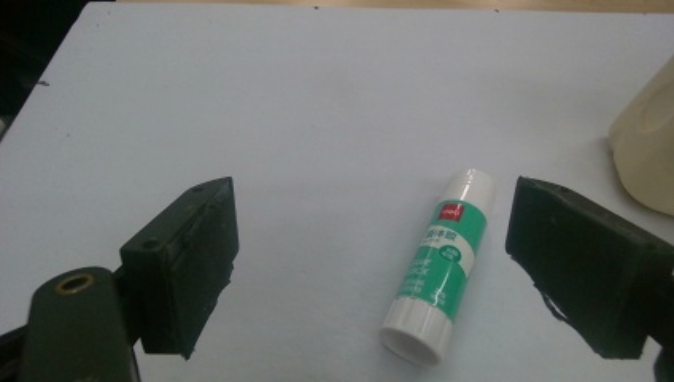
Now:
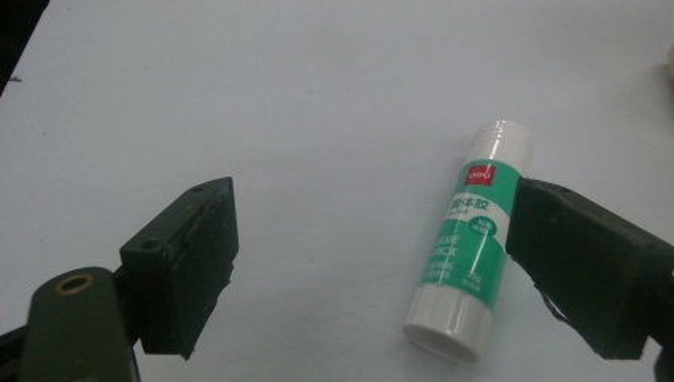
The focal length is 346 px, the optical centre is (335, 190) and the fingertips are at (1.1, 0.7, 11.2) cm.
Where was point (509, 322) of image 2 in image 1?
[467, 336]
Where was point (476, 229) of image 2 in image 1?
[444, 255]
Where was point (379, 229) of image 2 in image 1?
[363, 250]
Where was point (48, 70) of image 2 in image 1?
[74, 78]
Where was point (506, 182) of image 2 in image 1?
[471, 219]
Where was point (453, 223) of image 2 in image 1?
[427, 249]
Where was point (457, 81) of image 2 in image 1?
[438, 132]
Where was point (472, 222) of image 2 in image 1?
[442, 249]
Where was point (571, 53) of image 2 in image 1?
[534, 119]
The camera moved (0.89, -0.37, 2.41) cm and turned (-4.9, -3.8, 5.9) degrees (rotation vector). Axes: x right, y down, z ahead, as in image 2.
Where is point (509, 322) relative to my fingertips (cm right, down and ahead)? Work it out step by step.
Same point in image 1: (467, 336)
Lens distortion: small
Without the rotation = (467, 336) rotated by (4.9, 3.8, -5.9) degrees = (502, 291)
Parallax in y = 291 − 322 = -31 px
Pixels from centre = 291 − 190 = 101 px
Depth = (focal length × move down − pixels from centre × move ahead) / parallax = (346 × (-0.37) − 101 × 2.41) / (-31) = (-128.02 − 243.41) / (-31) = -371.43 / (-31) = 12.0 cm
Right of the camera = (x − centre x) × depth / focal length = (509 − 335) × 12.0 / 346 = 6.0 cm
Down from the camera = (y − centre y) × depth / focal length = (322 − 190) × 12.0 / 346 = 4.6 cm
Offset = (right, down, depth) − fingertips = (6.0, 4.6, 12.0) − (1.1, 0.7, 11.2) = (4.9, 3.9, 0.8) cm
Between the fingers? no
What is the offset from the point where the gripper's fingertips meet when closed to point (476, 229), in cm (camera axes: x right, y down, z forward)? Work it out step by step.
Same point in image 1: (444, 255)
Lens distortion: small
Without the rotation = (444, 255) rotated by (4.9, 3.8, -5.9) degrees = (473, 213)
Parallax in y = 213 − 229 = -16 px
Pixels from centre = 213 − 190 = 23 px
Depth = (focal length × move down − pixels from centre × move ahead) / parallax = (346 × (-0.37) − 23 × 2.41) / (-16) = (-128.02 − 55.43) / (-16) = -183.45 / (-16) = 11.5 cm
Right of the camera = (x − centre x) × depth / focal length = (476 − 335) × 11.5 / 346 = 4.7 cm
Down from the camera = (y − centre y) × depth / focal length = (229 − 190) × 11.5 / 346 = 1.3 cm
Offset = (right, down, depth) − fingertips = (4.7, 1.3, 11.5) − (1.1, 0.7, 11.2) = (3.6, 0.6, 0.3) cm
Between the fingers? maybe
